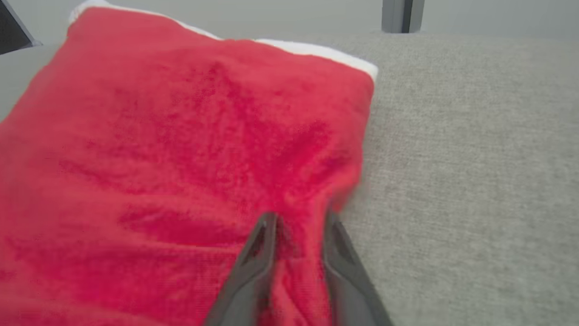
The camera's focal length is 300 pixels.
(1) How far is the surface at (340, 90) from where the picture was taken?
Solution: roughly 10.9 centimeters
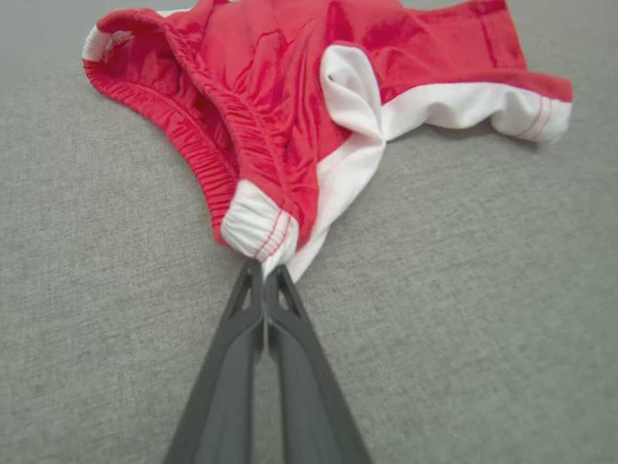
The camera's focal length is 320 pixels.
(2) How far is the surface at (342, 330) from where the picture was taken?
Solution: roughly 11.6 centimeters
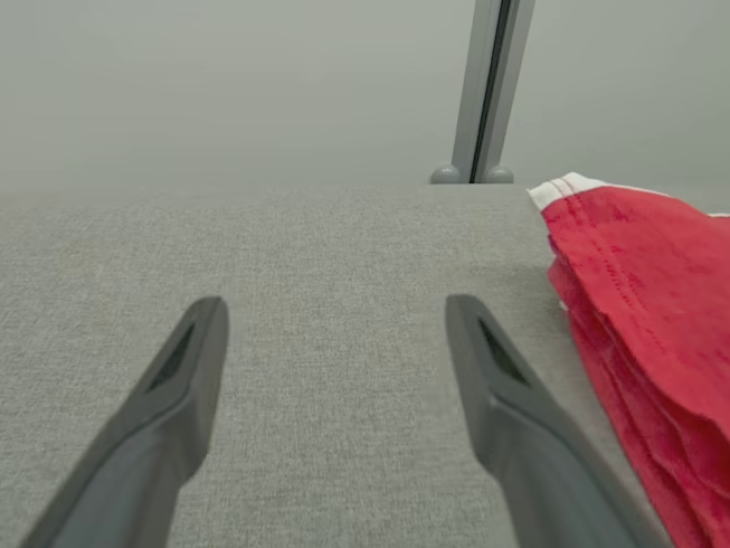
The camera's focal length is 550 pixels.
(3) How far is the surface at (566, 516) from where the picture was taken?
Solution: roughly 6.7 centimeters
